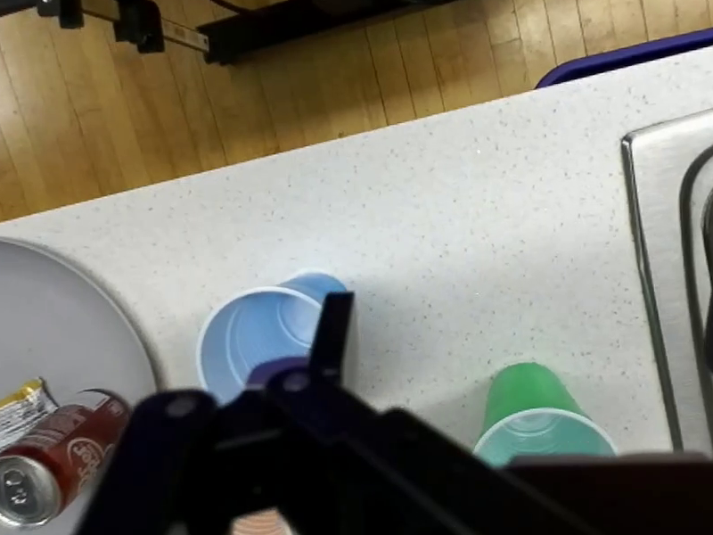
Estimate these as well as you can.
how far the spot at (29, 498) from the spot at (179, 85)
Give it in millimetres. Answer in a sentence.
The straight-line distance between the spot at (29, 498) and the spot at (179, 85) is 1062 millimeters.

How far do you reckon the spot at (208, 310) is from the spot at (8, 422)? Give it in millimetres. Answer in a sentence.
The segment joining the spot at (208, 310) and the spot at (8, 422) has a length of 180 millimeters.

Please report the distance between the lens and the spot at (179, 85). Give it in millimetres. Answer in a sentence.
Measured from the camera, the spot at (179, 85) is 1362 millimeters away.

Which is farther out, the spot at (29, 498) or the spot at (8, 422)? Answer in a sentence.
When the spot at (29, 498) and the spot at (8, 422) are compared by camera distance, the farther is the spot at (8, 422).

